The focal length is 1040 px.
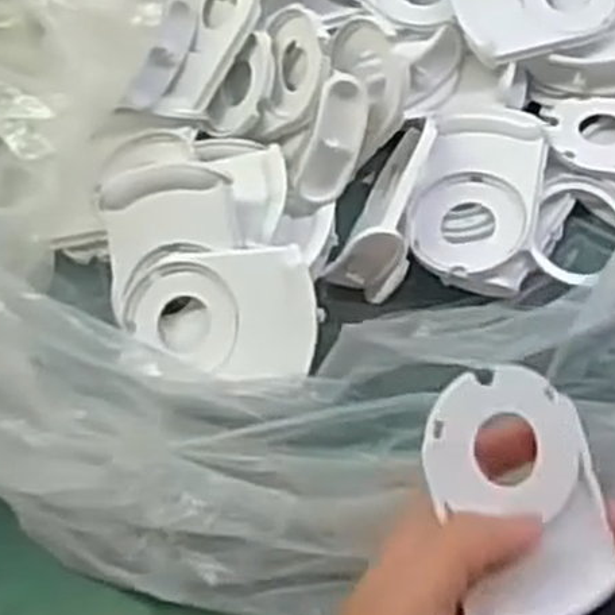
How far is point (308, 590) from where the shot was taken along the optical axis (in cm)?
38.5

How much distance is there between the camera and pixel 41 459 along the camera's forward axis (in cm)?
41.1

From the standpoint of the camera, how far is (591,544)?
0.342 metres

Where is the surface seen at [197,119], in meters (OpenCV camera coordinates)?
(-0.052, -0.091, 0.503)

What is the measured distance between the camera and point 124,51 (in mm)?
479

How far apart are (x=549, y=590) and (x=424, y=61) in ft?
0.836

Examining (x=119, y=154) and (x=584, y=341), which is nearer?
(x=584, y=341)

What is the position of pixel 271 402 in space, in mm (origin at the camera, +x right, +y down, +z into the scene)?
(-12, 35, 413)

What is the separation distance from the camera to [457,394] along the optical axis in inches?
13.66

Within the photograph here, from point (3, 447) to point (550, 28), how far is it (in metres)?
0.294

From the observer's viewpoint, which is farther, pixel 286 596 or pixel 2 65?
pixel 2 65

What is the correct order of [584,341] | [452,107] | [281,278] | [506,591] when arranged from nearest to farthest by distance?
[506,591] < [584,341] < [281,278] < [452,107]

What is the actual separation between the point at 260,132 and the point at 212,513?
0.605ft

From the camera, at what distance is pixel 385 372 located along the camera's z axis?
41.7 centimetres

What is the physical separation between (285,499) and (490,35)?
0.228 meters

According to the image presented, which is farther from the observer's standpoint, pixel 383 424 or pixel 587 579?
pixel 383 424

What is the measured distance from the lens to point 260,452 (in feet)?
1.379

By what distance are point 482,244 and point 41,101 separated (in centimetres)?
19.5

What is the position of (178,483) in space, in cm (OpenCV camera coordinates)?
(-4.4, 6.1, 39.1)

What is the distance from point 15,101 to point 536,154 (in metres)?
0.224

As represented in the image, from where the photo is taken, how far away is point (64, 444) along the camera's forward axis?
1.343 ft

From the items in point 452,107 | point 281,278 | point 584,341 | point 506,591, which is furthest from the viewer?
point 452,107

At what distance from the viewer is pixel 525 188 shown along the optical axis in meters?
0.446
